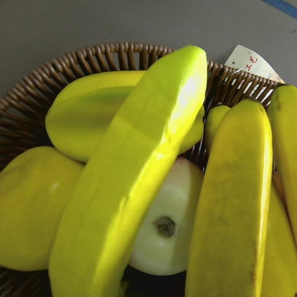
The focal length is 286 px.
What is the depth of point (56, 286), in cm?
14.4
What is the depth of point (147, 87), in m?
0.147
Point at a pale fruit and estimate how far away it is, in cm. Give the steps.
Pixel: (163, 229)
Endpoints: (154, 274), (188, 160)
Size in pixels = sqrt((188 - 154)**2 + (274 - 160)**2) = 119 px
True size ~ 7.4 cm
Depth = focal length * true size / size in pixels = 286 * 7.4 / 119 = 17.8 cm
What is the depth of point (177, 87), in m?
0.144
